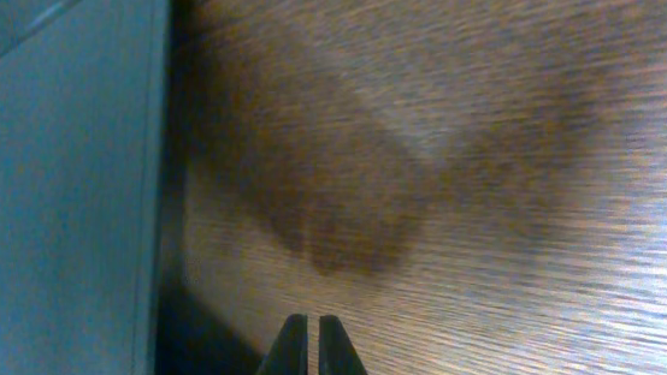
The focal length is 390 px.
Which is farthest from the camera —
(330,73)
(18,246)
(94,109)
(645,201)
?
(18,246)

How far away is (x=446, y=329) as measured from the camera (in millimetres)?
98

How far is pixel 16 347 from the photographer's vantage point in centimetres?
15.3

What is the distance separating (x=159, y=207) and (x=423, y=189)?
6.4 cm

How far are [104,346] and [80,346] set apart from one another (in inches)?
0.72

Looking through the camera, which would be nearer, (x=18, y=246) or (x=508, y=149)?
(x=508, y=149)

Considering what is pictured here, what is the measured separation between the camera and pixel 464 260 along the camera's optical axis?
8.7cm

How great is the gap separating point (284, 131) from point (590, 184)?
0.219 ft

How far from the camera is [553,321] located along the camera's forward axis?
81mm

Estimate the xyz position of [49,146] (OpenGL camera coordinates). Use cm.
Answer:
(-10.4, 1.5, -13.7)

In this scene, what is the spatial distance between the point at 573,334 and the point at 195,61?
0.113 meters

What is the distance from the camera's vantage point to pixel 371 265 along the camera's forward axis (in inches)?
4.06

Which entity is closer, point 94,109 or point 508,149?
point 508,149

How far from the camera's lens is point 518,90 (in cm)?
6.8

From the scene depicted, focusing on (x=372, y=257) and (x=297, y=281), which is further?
(x=297, y=281)

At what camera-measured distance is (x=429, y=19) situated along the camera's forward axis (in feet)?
0.233

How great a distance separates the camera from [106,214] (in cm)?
10.8

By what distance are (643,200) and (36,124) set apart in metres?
0.187

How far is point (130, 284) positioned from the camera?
9.9cm

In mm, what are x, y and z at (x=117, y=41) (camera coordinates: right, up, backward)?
(-61, 41, -107)

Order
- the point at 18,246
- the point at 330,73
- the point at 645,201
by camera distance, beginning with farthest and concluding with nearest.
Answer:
the point at 18,246 → the point at 330,73 → the point at 645,201

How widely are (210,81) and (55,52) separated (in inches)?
2.86

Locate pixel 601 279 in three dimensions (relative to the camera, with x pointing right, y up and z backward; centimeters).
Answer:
(4.9, -1.7, -7.3)
